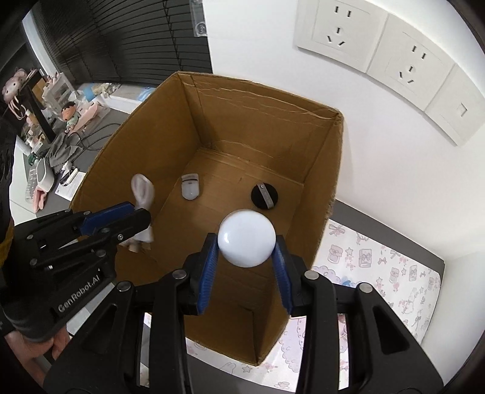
Next: the white ball near 246,237 or the brown cardboard box near 241,134, which is closer to the camera?
The white ball

Determine the physical width of the white ball near 246,237.
0.034 m

How far would I have to move to get from the white ball near 246,237 to the brown cardboard box near 241,134 in a straight line?
0.288 m

